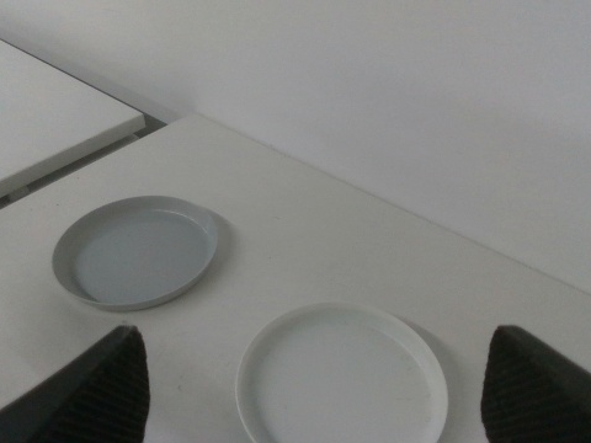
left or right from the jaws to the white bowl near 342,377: right
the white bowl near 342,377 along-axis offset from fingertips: 345 mm
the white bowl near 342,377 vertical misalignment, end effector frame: 251 mm down
